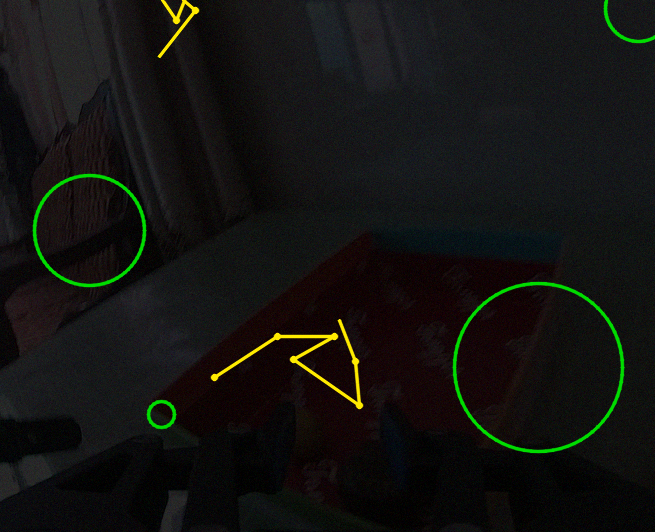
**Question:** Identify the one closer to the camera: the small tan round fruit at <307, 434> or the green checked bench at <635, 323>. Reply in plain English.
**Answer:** The small tan round fruit is closer to the camera.

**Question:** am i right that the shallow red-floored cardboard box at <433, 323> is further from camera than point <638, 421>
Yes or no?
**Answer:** yes

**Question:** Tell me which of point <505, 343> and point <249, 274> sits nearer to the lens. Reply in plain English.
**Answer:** Pretty sure it's point <505, 343>.

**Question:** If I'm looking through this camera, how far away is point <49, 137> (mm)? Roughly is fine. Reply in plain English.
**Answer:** That's 1593 millimetres.

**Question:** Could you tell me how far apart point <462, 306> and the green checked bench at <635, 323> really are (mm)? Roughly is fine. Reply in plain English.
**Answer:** 132 millimetres or so.

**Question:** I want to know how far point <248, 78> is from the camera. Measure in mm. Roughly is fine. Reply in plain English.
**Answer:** Looks like 682 millimetres.

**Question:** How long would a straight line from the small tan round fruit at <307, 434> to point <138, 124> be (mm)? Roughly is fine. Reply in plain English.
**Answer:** It's about 674 millimetres.

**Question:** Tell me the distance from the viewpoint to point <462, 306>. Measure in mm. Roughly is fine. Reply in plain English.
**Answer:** Close to 311 millimetres.

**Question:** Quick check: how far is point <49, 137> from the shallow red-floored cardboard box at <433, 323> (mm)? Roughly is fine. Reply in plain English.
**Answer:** Approximately 1970 millimetres.

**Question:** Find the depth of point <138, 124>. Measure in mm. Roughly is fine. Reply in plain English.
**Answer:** That's 686 millimetres.

